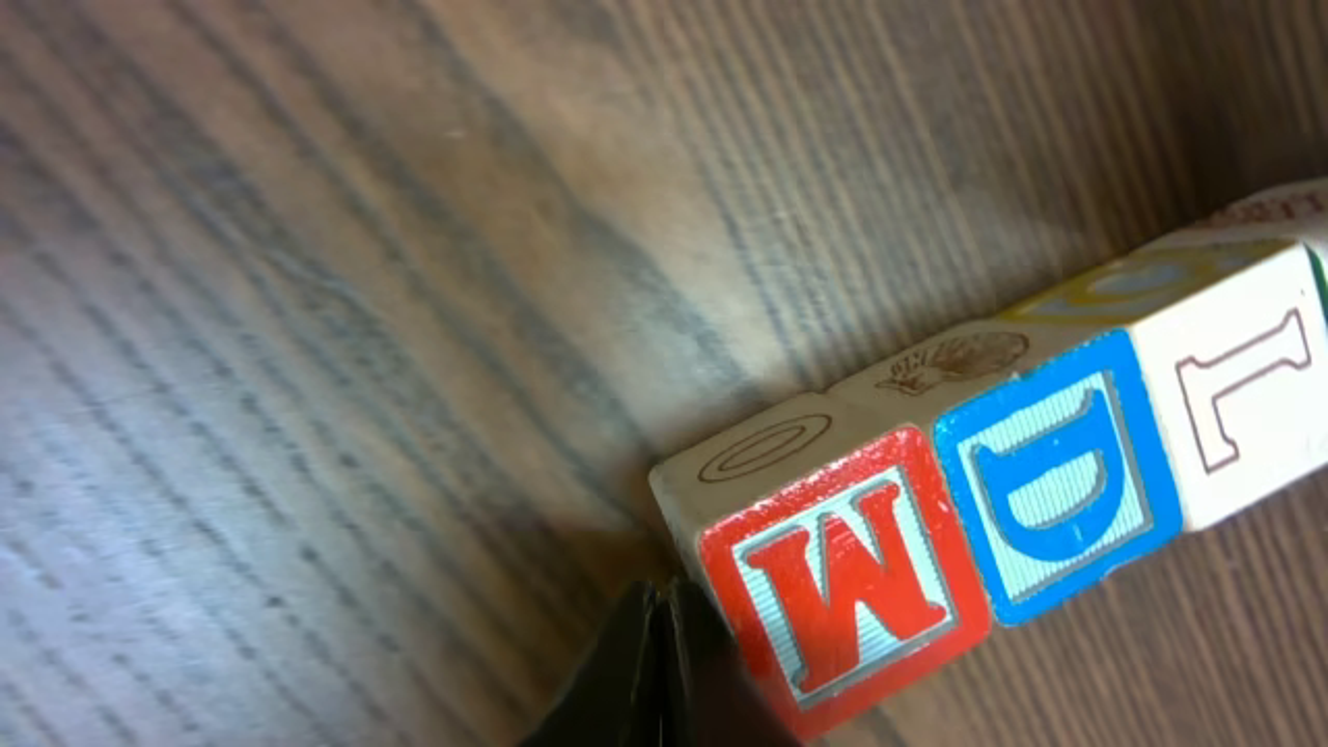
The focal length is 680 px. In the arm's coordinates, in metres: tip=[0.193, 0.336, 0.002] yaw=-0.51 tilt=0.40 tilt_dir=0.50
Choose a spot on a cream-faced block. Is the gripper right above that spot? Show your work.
Cream-faced block: pixel (1214, 308)
Spot straight below the gripper: (642, 587)
Gap right in the picture: about 0.070 m
Gap up in the picture: about 0.044 m
Picture right, in the arm's axes = (cos(yaw), sin(yaw)) = (cos(-0.51), sin(-0.51)) = (0.873, -0.488)
Picture up, in the arm's axes = (-sin(yaw), cos(yaw)) = (0.488, 0.873)
Move = gap right * picture right + gap up * picture up = 0.070 * (0.873, -0.488) + 0.044 * (0.488, 0.873) = (0.083, 0.004) m
Target = tip + move = (0.193, 0.336) + (0.083, 0.004) = (0.276, 0.340) m
Length of the move = sqrt(0.083^2 + 0.004^2) = 0.083 m
Lined up (within 0.02 m)? 0.083 >= 0.02, so no
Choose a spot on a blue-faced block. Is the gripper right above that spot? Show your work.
Blue-faced block: pixel (1048, 445)
Spot straight below the gripper: (642, 587)
Gap right in the picture: about 0.047 m
Gap up in the picture: about 0.026 m
Picture right, in the arm's axes = (cos(yaw), sin(yaw)) = (cos(-0.51), sin(-0.51)) = (0.873, -0.488)
Picture up, in the arm's axes = (-sin(yaw), cos(yaw)) = (0.488, 0.873)
Move = gap right * picture right + gap up * picture up = 0.047 * (0.873, -0.488) + 0.026 * (0.488, 0.873) = (0.054, 0.000) m
Target = tip + move = (0.193, 0.336) + (0.054, 0.000) = (0.247, 0.336) m
Length of the move = sqrt(0.054^2 + 0.000^2) = 0.054 m
Lined up (within 0.02 m)? 0.054 >= 0.02, so no
